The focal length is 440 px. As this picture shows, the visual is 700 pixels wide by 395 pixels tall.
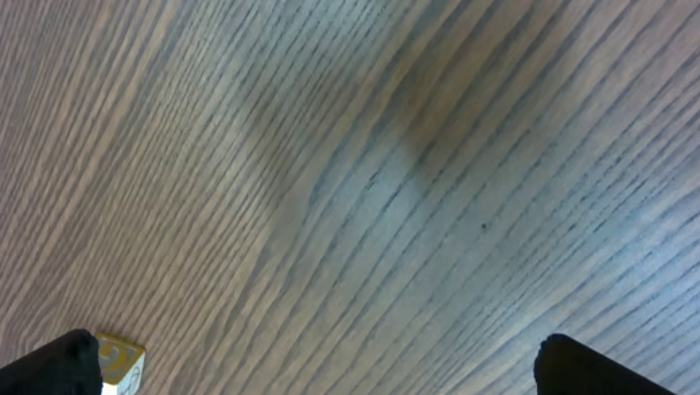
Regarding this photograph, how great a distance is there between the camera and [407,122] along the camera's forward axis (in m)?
0.185

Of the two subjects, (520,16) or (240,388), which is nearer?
(520,16)

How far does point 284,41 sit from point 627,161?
0.148 m

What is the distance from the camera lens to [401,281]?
0.211 meters

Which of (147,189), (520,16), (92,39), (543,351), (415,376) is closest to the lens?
(543,351)

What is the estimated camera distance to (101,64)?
0.623ft

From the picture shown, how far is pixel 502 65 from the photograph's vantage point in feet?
0.567

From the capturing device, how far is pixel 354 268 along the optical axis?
212 mm

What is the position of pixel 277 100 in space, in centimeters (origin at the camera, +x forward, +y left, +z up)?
(18.7, 3.1, 4.2)

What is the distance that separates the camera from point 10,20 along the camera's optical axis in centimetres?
18.8

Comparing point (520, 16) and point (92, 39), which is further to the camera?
point (92, 39)

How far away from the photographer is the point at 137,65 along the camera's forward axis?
0.188m

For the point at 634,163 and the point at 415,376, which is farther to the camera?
the point at 415,376

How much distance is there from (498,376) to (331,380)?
8.6 centimetres

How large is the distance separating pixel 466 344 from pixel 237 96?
0.161m

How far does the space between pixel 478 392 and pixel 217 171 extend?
17.3 centimetres

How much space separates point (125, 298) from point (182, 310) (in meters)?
0.033

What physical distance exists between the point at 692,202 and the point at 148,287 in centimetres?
25.7

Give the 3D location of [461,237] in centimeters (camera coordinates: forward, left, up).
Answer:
(20.0, -5.0, -1.8)

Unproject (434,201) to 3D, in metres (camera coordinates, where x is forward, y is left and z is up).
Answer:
(0.196, -0.037, -0.002)

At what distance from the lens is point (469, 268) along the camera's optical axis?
0.205 m

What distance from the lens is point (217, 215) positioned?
8.26 inches

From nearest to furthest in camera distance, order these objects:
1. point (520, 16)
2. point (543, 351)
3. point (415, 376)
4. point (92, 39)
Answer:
1. point (543, 351)
2. point (520, 16)
3. point (92, 39)
4. point (415, 376)
